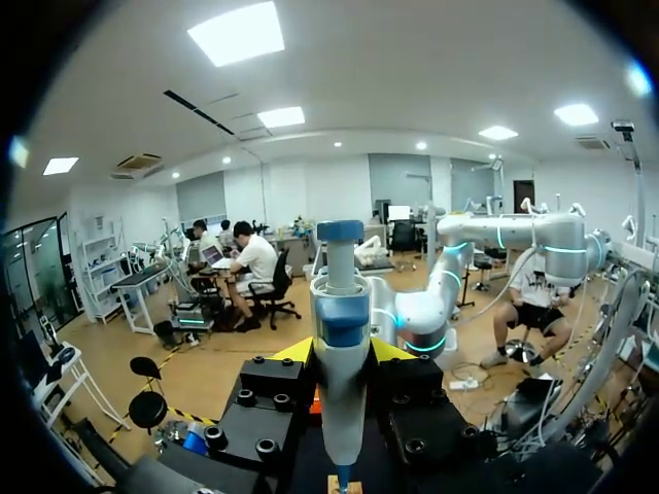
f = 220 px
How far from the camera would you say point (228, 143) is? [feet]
10.3 ft
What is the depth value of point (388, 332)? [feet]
1.3 ft
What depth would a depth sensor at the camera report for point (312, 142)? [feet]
12.3 ft
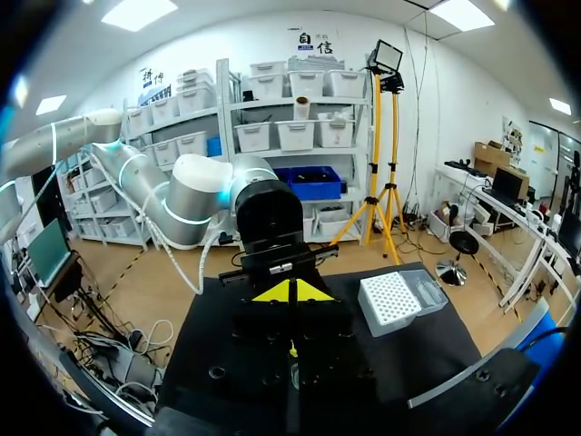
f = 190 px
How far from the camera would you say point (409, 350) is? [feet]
0.9 ft
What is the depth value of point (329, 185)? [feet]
4.9 ft
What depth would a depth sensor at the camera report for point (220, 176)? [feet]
1.0 ft
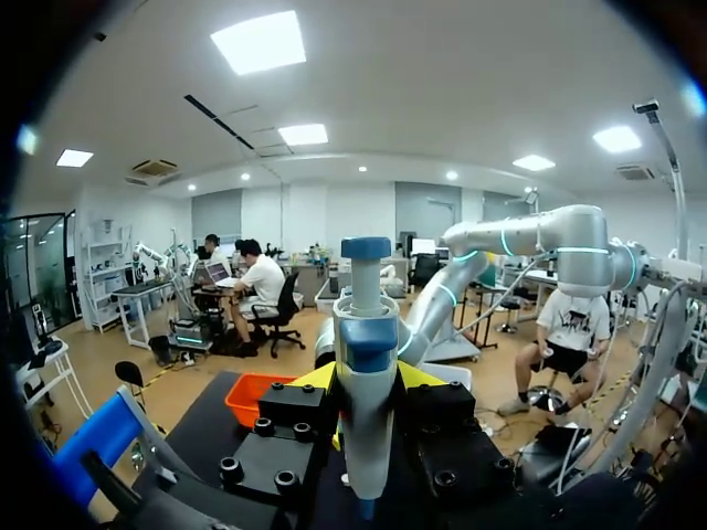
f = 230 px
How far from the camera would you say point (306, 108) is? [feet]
6.5 ft
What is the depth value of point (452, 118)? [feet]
7.0 ft
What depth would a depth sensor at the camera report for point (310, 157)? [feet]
11.1 ft
